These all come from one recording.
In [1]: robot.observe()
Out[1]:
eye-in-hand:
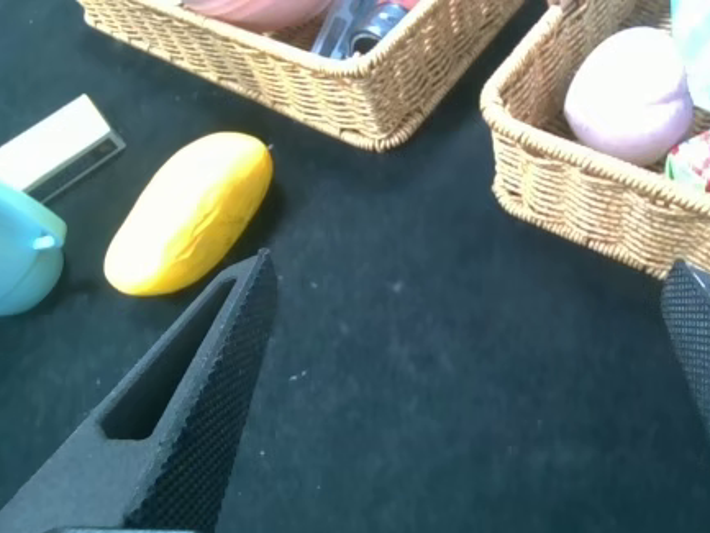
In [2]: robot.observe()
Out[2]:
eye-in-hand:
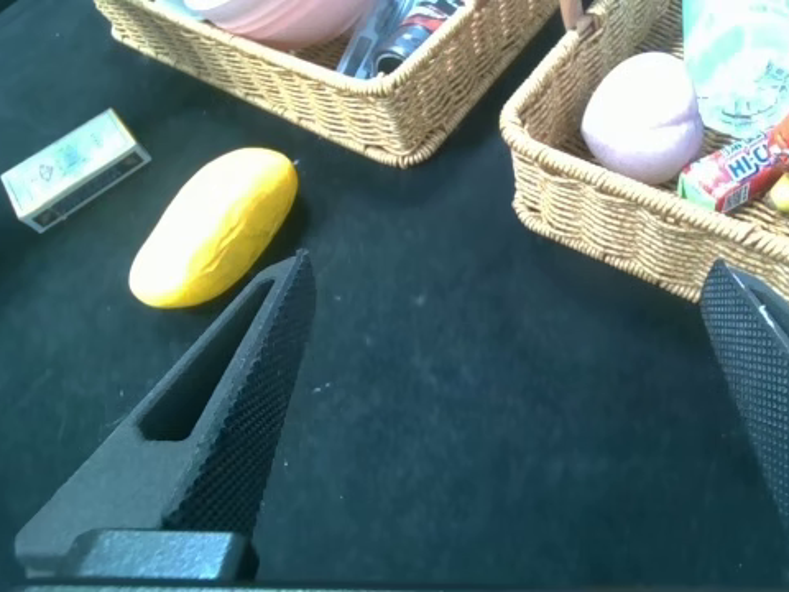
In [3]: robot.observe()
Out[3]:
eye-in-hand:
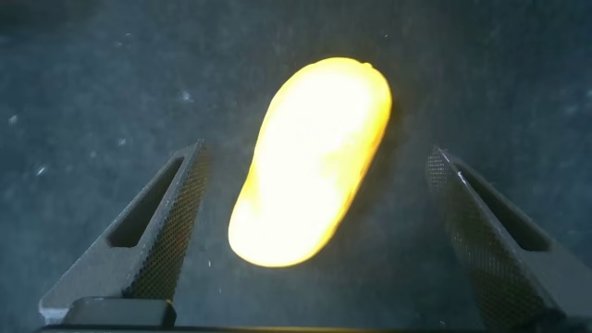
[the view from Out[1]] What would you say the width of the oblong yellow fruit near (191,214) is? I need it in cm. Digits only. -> 6.0
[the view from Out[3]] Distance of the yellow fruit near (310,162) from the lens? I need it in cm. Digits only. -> 13.4
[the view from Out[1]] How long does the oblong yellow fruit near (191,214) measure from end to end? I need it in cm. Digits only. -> 11.6
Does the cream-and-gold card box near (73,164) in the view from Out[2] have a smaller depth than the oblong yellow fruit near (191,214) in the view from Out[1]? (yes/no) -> No
